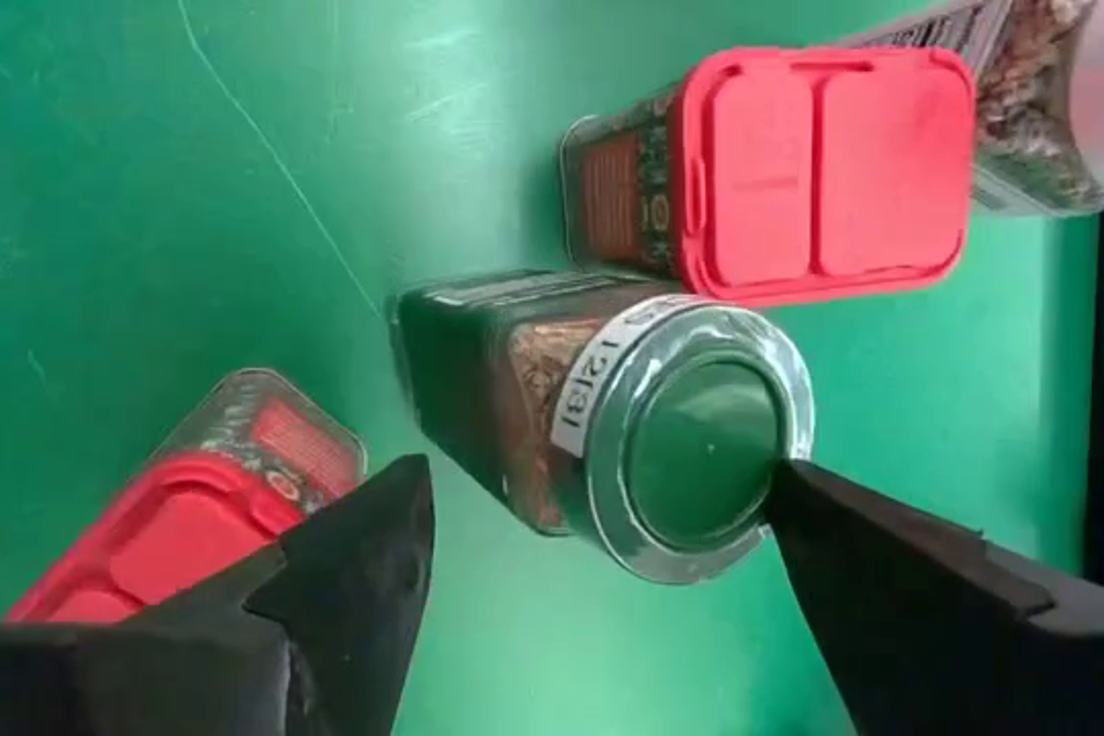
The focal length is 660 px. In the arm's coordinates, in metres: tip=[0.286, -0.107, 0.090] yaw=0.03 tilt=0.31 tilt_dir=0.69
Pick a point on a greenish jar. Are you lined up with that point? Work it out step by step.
Greenish jar: at (614, 391)
Going straight down, the gripper lands at: (610, 483)
Error right in the picture ~ -0.006 m
Error up in the picture ~ 0.019 m
Picture right, in the arm's axes = (cos(yaw), sin(yaw)) = (cos(0.03), sin(0.03)) = (1.000, 0.030)
Picture up, in the arm's axes = (-sin(yaw), cos(yaw)) = (-0.030, 1.000)
Move = error right * picture right + error up * picture up = -0.006 * (1.000, 0.030) + 0.019 * (-0.030, 1.000) = (-0.007, 0.019) m
Target = tip + move = (0.286, -0.107) + (-0.007, 0.019) = (0.279, -0.088) m
Distance to move = sqrt((-0.007)**2 + 0.019**2) = 0.02025 m
Lined up (within 0.02 m)? 0.02025 >= 0.02, so no
